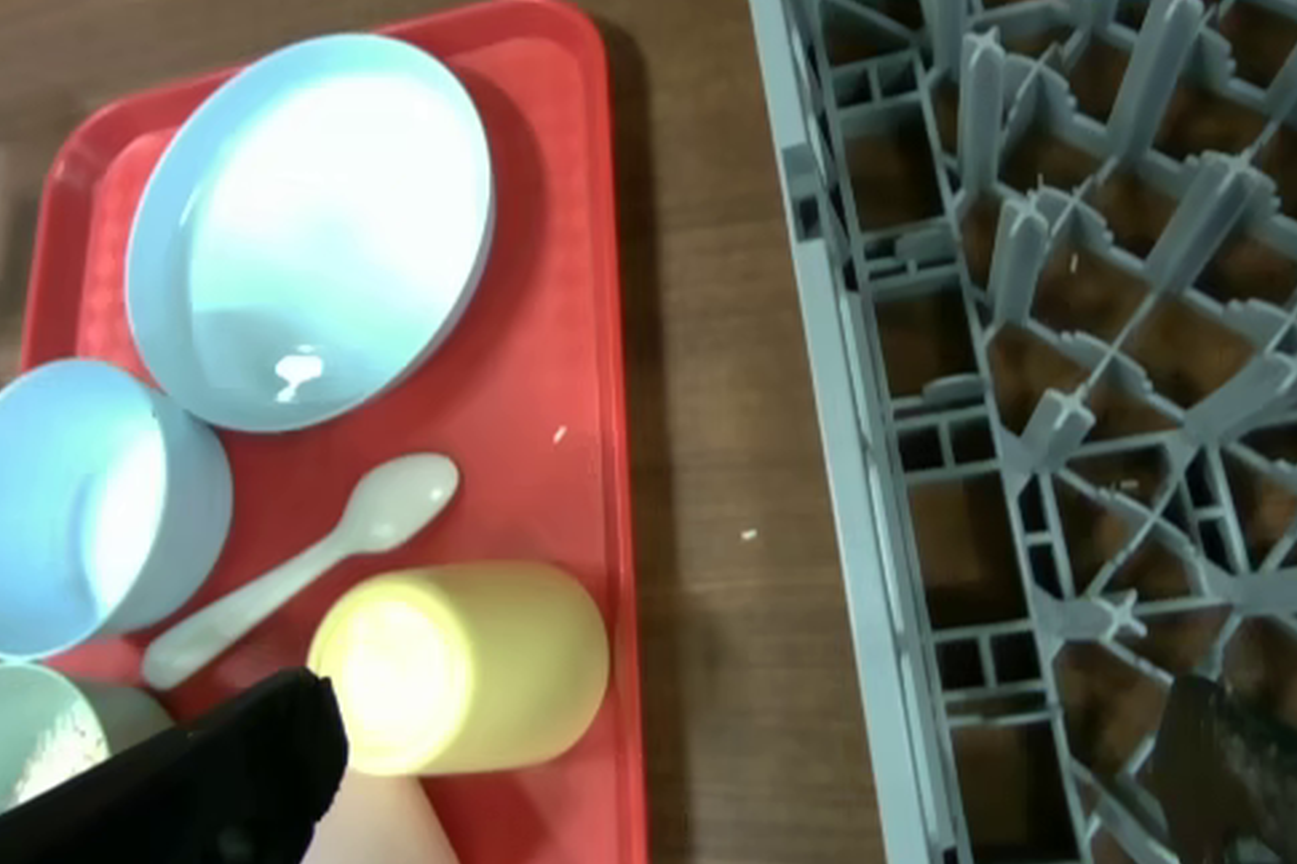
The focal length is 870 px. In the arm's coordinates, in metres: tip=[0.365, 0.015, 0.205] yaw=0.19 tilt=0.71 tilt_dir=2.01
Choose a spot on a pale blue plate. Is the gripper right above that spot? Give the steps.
Pale blue plate: at (308, 185)
Where the gripper would land: (843, 665)
Error right in the image ≈ -0.252 m
Error up in the image ≈ 0.203 m
Image right, in the arm's axes = (cos(yaw), sin(yaw)) = (cos(0.19), sin(0.19)) = (0.982, 0.189)
Image up, in the arm's axes = (-sin(yaw), cos(yaw)) = (-0.189, 0.982)
Move = error right × image right + error up × image up = -0.252 × (0.982, 0.189) + 0.203 × (-0.189, 0.982) = (-0.286, 0.152) m
Target = tip + move = (0.365, 0.015) + (-0.286, 0.152) = (0.079, 0.167) m
Length of the move = √((-0.286)² + 0.152²) = 0.324 m
Lined up (within 0.02 m)? 0.324 ≥ 0.02, so no
